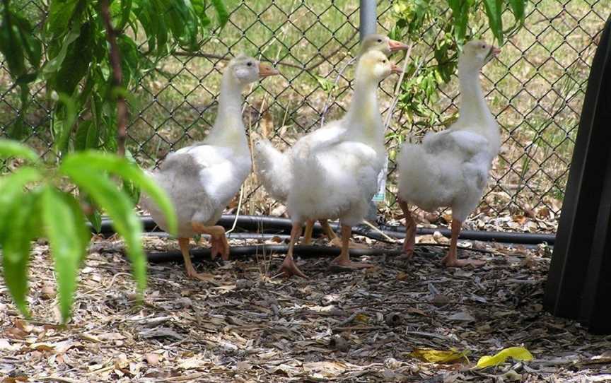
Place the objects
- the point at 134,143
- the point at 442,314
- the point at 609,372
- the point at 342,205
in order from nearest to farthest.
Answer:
the point at 609,372
the point at 442,314
the point at 342,205
the point at 134,143

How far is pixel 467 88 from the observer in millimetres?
10070

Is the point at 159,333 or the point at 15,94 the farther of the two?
the point at 15,94

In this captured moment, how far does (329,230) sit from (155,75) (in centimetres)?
357

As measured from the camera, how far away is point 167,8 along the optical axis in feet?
12.6

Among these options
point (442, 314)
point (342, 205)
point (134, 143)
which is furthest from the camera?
point (134, 143)

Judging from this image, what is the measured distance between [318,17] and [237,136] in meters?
2.12

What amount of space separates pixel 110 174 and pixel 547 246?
21.1ft

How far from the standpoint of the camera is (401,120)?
13.0m

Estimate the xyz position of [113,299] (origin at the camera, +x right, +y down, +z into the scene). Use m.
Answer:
(-0.81, 0.46, 7.87)

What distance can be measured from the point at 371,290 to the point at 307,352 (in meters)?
1.77

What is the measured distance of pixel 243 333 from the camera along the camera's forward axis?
738 cm

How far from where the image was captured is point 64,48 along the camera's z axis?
11.7ft

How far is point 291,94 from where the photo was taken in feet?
48.3

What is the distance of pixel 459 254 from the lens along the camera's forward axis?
10148mm

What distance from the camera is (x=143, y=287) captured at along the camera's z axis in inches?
70.2

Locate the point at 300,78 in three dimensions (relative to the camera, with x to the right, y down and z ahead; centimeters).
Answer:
(-4, -93, 1538)

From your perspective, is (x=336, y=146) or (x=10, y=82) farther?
(x=10, y=82)

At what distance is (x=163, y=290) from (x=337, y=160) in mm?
1232

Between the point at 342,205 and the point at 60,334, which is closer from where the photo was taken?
the point at 60,334

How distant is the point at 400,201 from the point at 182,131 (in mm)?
4054

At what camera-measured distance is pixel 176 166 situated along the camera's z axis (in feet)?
29.4

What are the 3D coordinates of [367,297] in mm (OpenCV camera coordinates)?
(281, 480, 8422)
